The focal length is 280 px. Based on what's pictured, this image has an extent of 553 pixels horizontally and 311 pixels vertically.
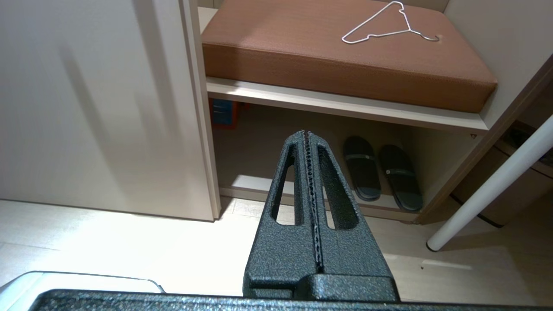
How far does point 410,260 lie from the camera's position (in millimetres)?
844

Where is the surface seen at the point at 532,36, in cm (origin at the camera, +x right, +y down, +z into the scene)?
(49.4, -23.5, 52.7)

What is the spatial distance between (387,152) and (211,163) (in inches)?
25.48

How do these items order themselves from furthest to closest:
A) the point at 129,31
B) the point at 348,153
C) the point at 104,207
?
1. the point at 348,153
2. the point at 104,207
3. the point at 129,31

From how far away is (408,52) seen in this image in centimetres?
64.6

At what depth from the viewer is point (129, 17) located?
0.440 m

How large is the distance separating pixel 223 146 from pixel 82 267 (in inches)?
21.76

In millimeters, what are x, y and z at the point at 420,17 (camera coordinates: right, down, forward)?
(421, -411, 801)

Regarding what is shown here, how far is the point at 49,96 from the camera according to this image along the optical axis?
0.566 metres

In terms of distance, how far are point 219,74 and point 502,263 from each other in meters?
1.011

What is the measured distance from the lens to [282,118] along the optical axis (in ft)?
3.753

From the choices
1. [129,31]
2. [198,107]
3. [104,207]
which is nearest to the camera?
[129,31]

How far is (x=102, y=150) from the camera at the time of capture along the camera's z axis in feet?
2.203

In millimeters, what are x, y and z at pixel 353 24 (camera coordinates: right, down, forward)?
(203, -354, 728)

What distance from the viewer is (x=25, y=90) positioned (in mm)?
559

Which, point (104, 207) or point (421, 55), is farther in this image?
point (104, 207)

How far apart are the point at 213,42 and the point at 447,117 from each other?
0.562 metres

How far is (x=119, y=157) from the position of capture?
2.249 feet

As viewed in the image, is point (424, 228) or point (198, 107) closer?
point (198, 107)

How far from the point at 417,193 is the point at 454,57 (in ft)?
1.398

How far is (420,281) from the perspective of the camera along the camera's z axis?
2.630 feet

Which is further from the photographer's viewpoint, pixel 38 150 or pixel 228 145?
pixel 228 145

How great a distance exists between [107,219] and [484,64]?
110.1 cm
